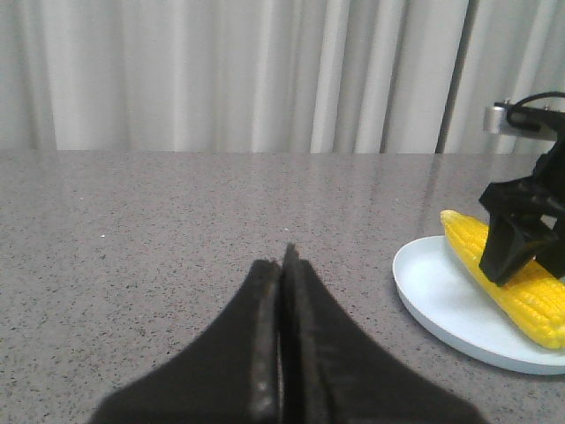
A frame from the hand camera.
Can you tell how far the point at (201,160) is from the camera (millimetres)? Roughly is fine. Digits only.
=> 704
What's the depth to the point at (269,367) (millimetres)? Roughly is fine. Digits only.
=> 66
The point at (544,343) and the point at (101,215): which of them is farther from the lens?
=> point at (101,215)
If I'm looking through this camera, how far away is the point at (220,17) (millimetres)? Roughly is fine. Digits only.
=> 681
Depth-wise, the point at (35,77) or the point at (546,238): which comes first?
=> point at (546,238)
